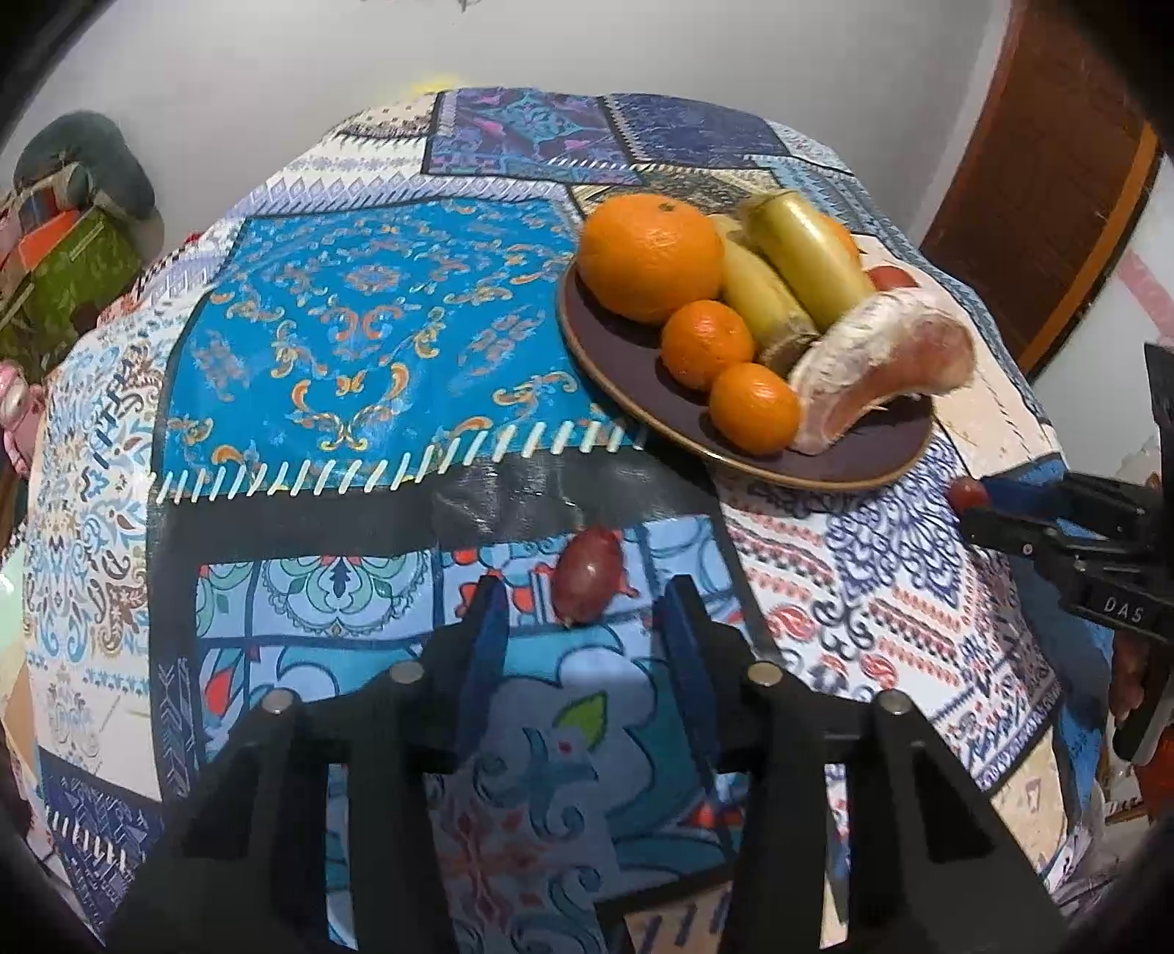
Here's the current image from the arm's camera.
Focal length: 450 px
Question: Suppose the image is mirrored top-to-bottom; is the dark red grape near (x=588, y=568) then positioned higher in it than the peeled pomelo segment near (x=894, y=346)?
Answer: yes

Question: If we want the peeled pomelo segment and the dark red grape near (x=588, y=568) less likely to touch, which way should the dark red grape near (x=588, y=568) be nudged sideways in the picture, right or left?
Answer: left

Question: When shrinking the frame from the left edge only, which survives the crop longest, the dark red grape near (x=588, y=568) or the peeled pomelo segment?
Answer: the peeled pomelo segment

